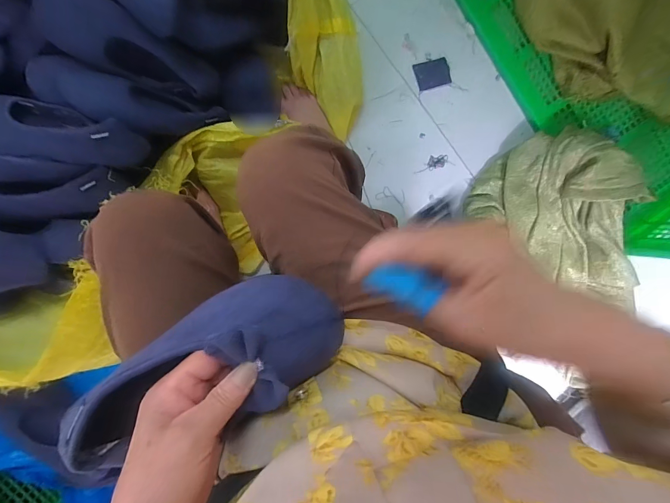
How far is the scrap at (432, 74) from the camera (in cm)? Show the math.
Edge pixels: (415, 78), (450, 68)
Physical size ≈ 8.2 cm
Size in pixels = √((450 − 415)² + (78 − 68)²) = 36 px
Focal length ≈ 340 px
Distance = focal length × physical size ÷ size in pixels = 340 × 8.2 ÷ 36 = 77.4 cm
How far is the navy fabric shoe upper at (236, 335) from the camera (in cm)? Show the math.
Edge pixels: (74, 473), (326, 296)
Physical size ≈ 24.0 cm
Size in pixels = √((326 − 74)² + (473 − 296)²) = 308 px
Distance = focal length × physical size ÷ size in pixels = 340 × 24.0 ÷ 308 = 26.5 cm
